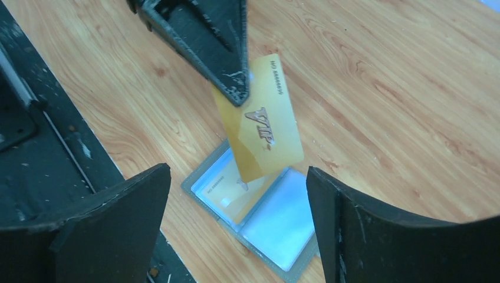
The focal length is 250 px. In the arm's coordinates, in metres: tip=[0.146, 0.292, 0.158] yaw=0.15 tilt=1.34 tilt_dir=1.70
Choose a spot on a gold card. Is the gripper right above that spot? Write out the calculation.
Gold card: pixel (233, 194)
Spot straight below the gripper: (233, 213)
Gap right in the picture ≈ 0.000 m
Gap up in the picture ≈ 0.020 m
Picture right, in the arm's axes = (cos(yaw), sin(yaw)) = (cos(0.15), sin(0.15)) = (0.989, 0.149)
Picture up, in the arm's axes = (-sin(yaw), cos(yaw)) = (-0.149, 0.989)
Move = gap right · picture right + gap up · picture up = 0.000 · (0.989, 0.149) + 0.020 · (-0.149, 0.989) = (-0.003, 0.020) m
Target = tip + move = (0.146, 0.292) + (-0.003, 0.020) = (0.143, 0.312) m
Length of the move = √((-0.003)² + 0.020²) = 0.02022 m
Lined up (within 0.02 m)? 0.02022 ≥ 0.02, so no
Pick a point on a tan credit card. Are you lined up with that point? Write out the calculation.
Tan credit card: pixel (259, 122)
Spot straight below the gripper: (233, 213)
Gap right in the picture ≈ 0.016 m
Gap up in the picture ≈ 0.044 m
Picture right, in the arm's axes = (cos(yaw), sin(yaw)) = (cos(0.15), sin(0.15)) = (0.989, 0.149)
Picture up, in the arm's axes = (-sin(yaw), cos(yaw)) = (-0.149, 0.989)
Move = gap right · picture right + gap up · picture up = 0.016 · (0.989, 0.149) + 0.044 · (-0.149, 0.989) = (0.009, 0.046) m
Target = tip + move = (0.146, 0.292) + (0.009, 0.046) = (0.155, 0.338) m
Length of the move = √(0.009² + 0.046²) = 0.047 m
Lined up (within 0.02 m)? 0.047 ≥ 0.02, so no
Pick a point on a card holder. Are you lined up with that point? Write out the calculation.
Card holder: pixel (259, 209)
Spot straight below the gripper: (233, 213)
Gap right in the picture ≈ 0.028 m
Gap up in the picture ≈ 0.005 m
Picture right, in the arm's axes = (cos(yaw), sin(yaw)) = (cos(0.15), sin(0.15)) = (0.989, 0.149)
Picture up, in the arm's axes = (-sin(yaw), cos(yaw)) = (-0.149, 0.989)
Move = gap right · picture right + gap up · picture up = 0.028 · (0.989, 0.149) + 0.005 · (-0.149, 0.989) = (0.027, 0.009) m
Target = tip + move = (0.146, 0.292) + (0.027, 0.009) = (0.173, 0.301) m
Length of the move = √(0.027² + 0.009²) = 0.028 m
Lined up (within 0.02 m)? 0.028 ≥ 0.02, so no
